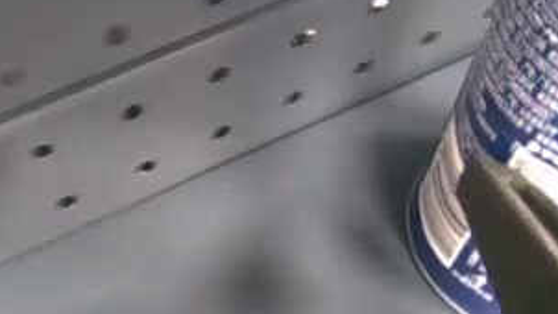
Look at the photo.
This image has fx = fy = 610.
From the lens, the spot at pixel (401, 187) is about 18.4 centimetres away.
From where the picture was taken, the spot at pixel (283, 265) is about 16.8 centimetres away.
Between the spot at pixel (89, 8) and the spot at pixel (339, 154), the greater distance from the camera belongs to the spot at pixel (339, 154).
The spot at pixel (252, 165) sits 18.3 centimetres from the camera.
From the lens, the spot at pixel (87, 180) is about 15.2 centimetres away.
